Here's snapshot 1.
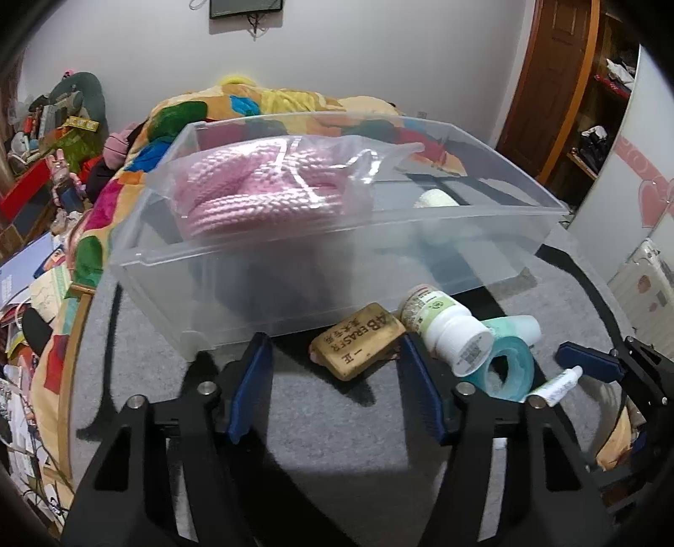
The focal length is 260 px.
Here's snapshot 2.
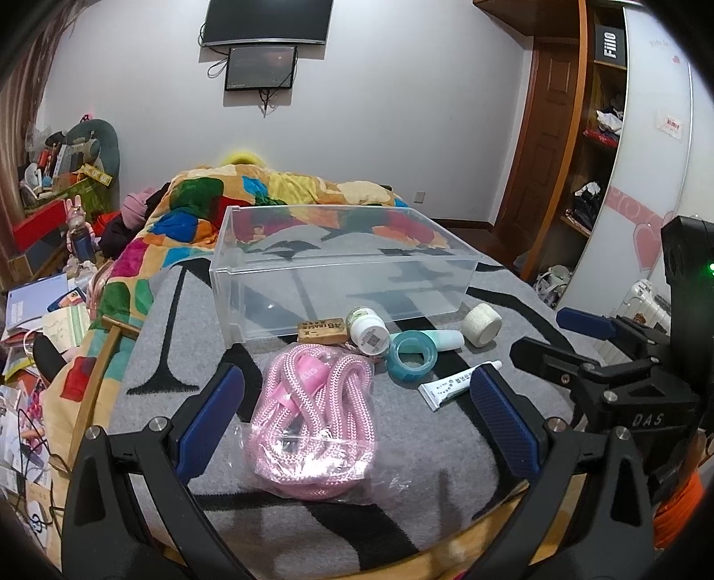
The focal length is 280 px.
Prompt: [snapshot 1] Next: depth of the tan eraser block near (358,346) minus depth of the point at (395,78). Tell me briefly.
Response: That's about -1245 mm.

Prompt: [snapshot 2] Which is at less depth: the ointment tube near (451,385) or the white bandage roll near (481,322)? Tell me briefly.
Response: That's the ointment tube.

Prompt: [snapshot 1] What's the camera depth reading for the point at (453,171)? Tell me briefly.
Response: About 242 mm.

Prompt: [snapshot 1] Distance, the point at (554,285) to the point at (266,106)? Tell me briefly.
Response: Roughly 769 mm.

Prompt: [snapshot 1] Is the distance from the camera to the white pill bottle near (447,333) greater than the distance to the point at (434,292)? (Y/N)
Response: N

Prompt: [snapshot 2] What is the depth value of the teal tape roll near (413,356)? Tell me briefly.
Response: It's 232 mm away.

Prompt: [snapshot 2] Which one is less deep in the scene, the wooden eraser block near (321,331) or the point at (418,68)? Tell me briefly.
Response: Going with the wooden eraser block near (321,331).

